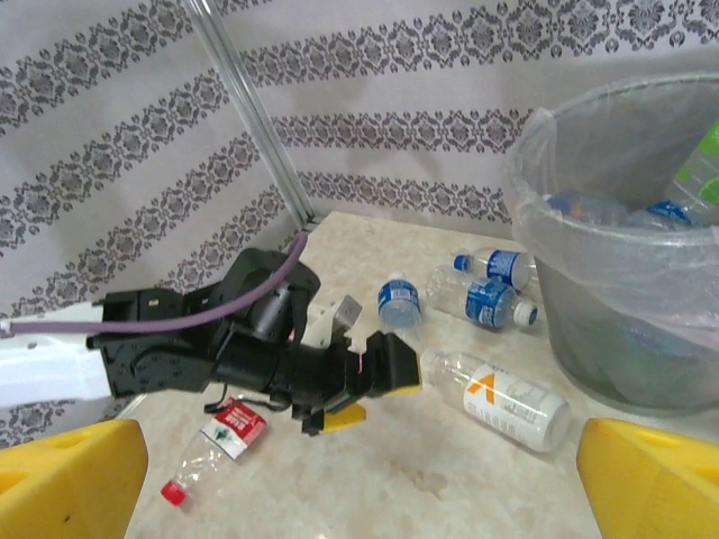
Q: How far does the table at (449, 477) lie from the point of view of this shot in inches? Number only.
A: 20.1
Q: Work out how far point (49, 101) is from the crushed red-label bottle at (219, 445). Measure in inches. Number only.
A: 22.5
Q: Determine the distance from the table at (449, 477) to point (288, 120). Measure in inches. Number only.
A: 28.2
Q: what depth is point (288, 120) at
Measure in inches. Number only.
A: 35.3
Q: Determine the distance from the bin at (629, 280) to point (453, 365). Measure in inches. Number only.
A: 10.7
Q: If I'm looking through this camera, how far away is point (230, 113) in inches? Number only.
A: 35.1
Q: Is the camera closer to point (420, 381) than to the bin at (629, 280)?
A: No
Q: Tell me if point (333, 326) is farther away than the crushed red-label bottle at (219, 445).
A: No
